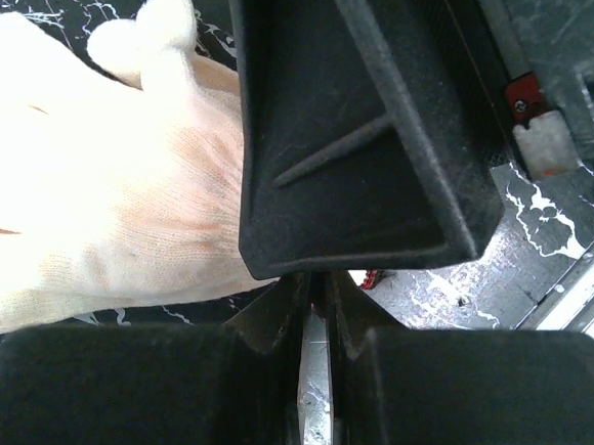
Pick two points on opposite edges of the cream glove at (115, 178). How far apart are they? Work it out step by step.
Physical size ≈ 12.5 cm
Endpoints: (98, 29), (130, 305)
Apparent size = √((130 − 98)² + (305 − 29)²) = 278 px
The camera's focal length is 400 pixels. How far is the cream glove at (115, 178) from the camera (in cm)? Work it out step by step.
Distance = focal length × physical size ÷ apparent size = 400 × 12.5 ÷ 278 = 18.0 cm
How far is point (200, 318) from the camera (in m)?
0.192
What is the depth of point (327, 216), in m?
0.092
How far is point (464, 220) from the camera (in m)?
0.058
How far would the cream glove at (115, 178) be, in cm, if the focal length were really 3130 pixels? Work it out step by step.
Distance = focal length × physical size ÷ apparent size = 3130 × 12.5 ÷ 278 = 140.7 cm
